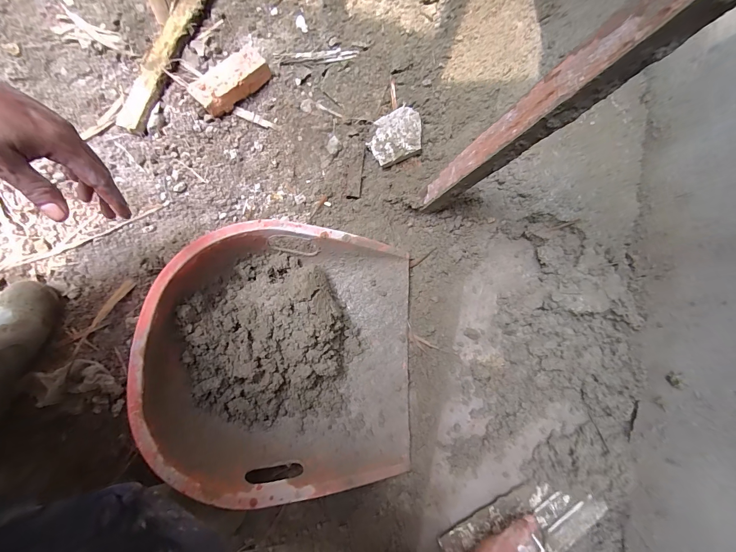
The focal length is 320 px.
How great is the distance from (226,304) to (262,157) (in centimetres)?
33.6

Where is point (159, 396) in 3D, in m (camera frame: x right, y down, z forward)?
(-0.300, 0.173, 0.454)

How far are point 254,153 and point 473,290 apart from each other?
21.26 inches

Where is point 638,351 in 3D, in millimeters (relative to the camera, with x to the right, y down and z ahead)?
(462, 129, 537)

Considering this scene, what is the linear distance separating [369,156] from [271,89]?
0.266 m

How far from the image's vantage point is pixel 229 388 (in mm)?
529

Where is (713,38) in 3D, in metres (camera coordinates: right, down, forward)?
(0.612, -0.422, 0.558)

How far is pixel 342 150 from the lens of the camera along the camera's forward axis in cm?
67.4

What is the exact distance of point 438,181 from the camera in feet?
1.936

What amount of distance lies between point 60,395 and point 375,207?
0.647m

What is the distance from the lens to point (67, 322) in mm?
564

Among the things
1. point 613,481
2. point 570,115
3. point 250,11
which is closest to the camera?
point 570,115

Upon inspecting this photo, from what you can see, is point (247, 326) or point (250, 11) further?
point (250, 11)

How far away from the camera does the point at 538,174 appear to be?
2.012 ft

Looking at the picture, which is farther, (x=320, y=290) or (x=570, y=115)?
(x=320, y=290)

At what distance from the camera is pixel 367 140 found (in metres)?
0.678

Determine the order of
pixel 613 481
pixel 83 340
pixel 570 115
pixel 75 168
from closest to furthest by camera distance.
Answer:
pixel 75 168
pixel 570 115
pixel 613 481
pixel 83 340

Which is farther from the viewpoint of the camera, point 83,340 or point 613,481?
point 83,340

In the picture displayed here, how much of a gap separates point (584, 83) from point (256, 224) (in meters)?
0.454

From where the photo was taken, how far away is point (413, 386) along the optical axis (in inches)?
22.87

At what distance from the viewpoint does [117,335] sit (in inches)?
22.58

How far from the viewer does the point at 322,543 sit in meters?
0.529

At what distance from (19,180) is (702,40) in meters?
1.029
